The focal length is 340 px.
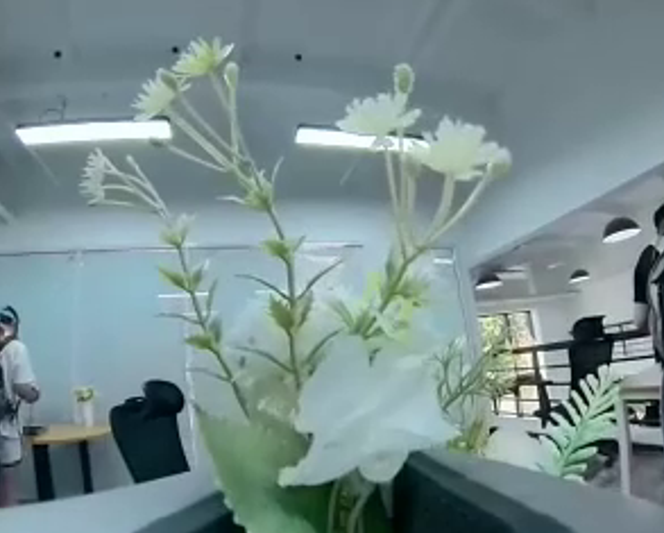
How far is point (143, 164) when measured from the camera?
12.408ft

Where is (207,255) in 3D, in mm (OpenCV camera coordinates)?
(-1358, -126, 3667)

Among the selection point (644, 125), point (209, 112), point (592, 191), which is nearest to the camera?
point (644, 125)

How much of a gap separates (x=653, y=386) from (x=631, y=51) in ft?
9.42

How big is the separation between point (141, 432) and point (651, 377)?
2657 mm

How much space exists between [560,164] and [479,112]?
1.22 meters

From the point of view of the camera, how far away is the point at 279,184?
4.12m

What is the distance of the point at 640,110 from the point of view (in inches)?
86.72

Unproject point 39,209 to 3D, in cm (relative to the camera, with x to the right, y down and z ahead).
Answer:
(-339.2, -67.0, 334.5)

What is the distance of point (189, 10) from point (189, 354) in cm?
320.0

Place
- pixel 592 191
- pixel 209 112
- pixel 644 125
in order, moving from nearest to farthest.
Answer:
pixel 644 125 < pixel 592 191 < pixel 209 112

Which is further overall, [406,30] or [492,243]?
[492,243]

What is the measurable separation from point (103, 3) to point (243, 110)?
5.671ft

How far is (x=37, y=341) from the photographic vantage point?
2.94m

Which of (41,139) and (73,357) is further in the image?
(73,357)

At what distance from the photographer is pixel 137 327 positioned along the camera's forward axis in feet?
10.72

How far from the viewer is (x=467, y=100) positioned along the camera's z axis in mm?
3632

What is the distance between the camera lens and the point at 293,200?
410.5cm

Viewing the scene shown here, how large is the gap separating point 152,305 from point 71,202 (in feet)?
5.31

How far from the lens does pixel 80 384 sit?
293.5 cm

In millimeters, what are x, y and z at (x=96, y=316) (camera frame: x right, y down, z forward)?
(-2442, 503, 3196)

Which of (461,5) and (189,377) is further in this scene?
(189,377)

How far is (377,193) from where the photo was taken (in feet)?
14.46
